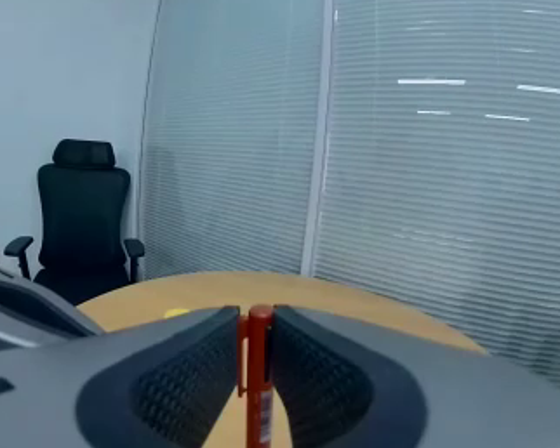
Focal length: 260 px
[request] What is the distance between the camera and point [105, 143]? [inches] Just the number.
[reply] 49
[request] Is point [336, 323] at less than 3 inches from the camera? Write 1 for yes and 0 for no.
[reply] 0
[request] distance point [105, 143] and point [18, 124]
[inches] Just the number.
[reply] 20
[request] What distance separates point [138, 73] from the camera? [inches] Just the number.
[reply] 50
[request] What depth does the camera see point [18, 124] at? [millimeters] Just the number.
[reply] 924
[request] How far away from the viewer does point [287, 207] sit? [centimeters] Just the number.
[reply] 100
